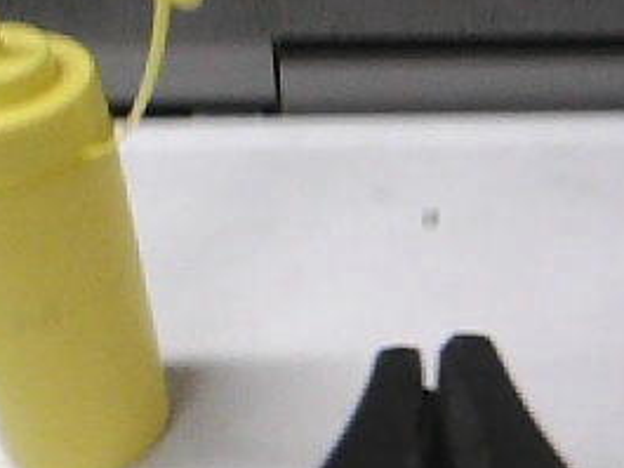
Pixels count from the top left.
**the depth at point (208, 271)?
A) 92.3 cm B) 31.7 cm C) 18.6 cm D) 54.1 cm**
D) 54.1 cm

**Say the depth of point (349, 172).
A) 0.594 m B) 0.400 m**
A) 0.594 m

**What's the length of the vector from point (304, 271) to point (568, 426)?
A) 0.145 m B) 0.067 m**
A) 0.145 m

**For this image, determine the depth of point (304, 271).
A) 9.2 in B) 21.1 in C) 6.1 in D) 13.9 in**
B) 21.1 in

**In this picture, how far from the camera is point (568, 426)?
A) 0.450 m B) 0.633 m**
A) 0.450 m

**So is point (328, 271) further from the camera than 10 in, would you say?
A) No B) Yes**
B) Yes

